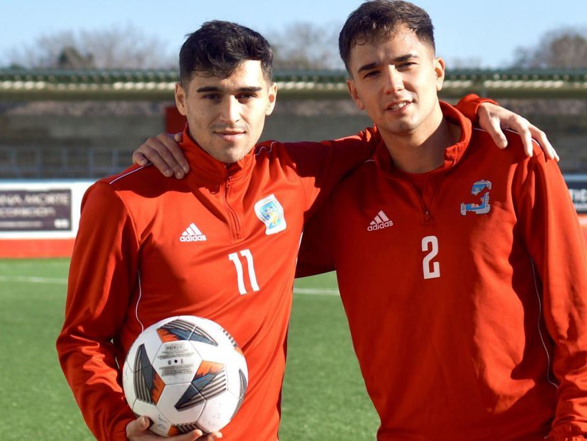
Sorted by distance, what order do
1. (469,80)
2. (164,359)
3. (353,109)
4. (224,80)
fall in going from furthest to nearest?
1. (353,109)
2. (469,80)
3. (224,80)
4. (164,359)

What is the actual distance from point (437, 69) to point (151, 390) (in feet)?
4.96

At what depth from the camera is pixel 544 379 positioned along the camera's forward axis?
290cm

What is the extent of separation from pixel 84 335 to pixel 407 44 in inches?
56.5

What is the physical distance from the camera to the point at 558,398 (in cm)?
276

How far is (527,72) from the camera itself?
2587 centimetres

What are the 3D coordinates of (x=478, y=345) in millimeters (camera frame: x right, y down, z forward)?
(592, 399, 2892)

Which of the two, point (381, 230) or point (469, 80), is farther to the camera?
point (469, 80)

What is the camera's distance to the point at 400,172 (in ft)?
10.4

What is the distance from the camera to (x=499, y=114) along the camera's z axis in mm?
3124

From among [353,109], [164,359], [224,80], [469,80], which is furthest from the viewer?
[353,109]

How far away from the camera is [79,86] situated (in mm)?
26307

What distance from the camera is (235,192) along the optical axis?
3.21 m

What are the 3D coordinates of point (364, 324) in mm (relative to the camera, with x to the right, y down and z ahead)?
(244, 358, 3127)

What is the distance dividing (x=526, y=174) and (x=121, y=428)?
1.48m

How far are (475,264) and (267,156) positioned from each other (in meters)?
0.97

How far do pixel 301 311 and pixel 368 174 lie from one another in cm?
783

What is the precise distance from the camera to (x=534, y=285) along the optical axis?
293cm

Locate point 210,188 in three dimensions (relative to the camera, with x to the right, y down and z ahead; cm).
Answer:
(-29, -11, 317)

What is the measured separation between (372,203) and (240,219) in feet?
1.53

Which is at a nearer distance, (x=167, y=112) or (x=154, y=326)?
(x=154, y=326)

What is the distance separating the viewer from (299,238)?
11.1 feet
